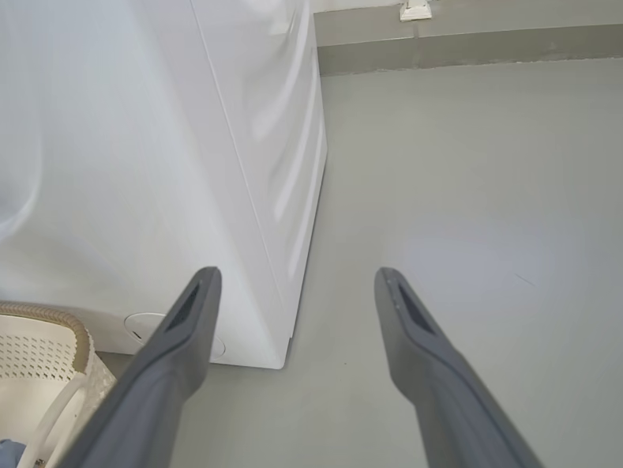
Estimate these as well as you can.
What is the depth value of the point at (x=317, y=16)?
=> 98.6 centimeters
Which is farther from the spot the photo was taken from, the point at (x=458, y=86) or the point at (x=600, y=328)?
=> the point at (x=458, y=86)
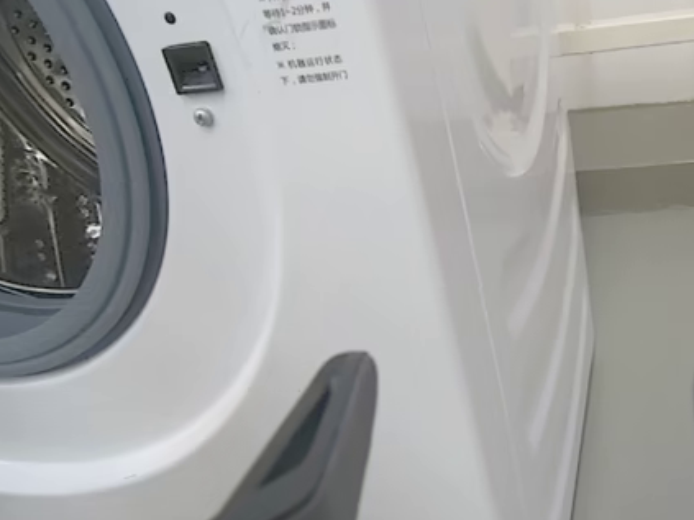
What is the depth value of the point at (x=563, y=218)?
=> 66.0 centimeters
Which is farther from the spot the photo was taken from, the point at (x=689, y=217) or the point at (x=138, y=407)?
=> the point at (x=689, y=217)
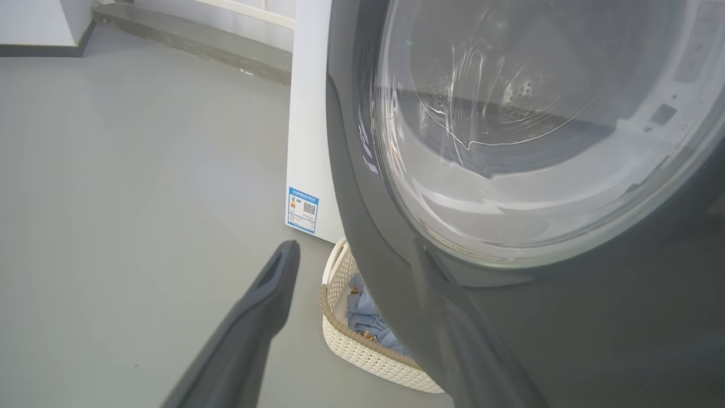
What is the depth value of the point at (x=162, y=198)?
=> 62.5 centimeters
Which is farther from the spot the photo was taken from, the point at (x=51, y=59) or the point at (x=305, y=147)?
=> the point at (x=51, y=59)
